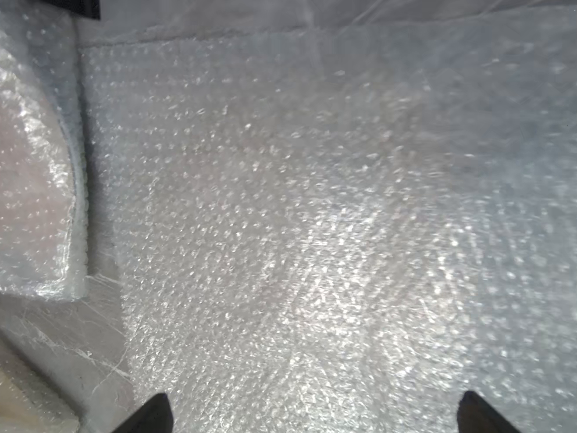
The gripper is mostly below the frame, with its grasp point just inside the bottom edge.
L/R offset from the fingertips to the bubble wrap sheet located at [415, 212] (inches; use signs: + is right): +2.3
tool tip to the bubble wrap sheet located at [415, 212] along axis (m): 0.104
